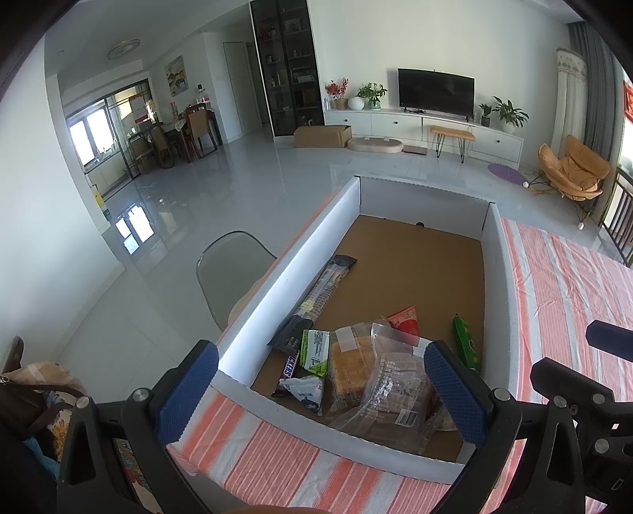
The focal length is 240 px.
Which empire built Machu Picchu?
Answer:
The Inca Empire
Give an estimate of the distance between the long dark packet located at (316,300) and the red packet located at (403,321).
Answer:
13.1cm
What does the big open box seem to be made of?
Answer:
Cardboard or similar board
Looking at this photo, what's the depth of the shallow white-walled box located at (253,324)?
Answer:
26.2cm
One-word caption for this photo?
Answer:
Snacks
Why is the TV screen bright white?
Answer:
The TV screen is actually dark.
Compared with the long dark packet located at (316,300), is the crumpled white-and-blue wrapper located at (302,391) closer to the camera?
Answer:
Yes
